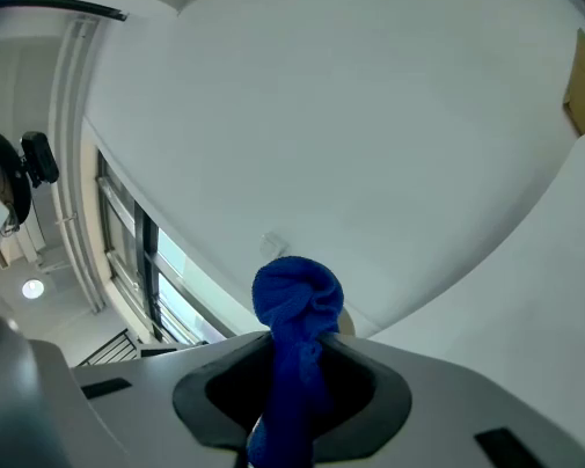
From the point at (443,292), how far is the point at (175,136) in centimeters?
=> Straight line: 125.0 centimetres.
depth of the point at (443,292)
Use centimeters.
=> Estimated at 45.1 centimetres.
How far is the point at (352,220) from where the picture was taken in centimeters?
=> The depth is 51.8 centimetres.
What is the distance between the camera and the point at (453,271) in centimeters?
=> Somewhere near 42.5 centimetres.
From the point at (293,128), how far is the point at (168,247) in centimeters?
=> About 169.9 centimetres apart.
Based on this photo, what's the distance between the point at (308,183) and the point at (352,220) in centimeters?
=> Roughly 17.7 centimetres.
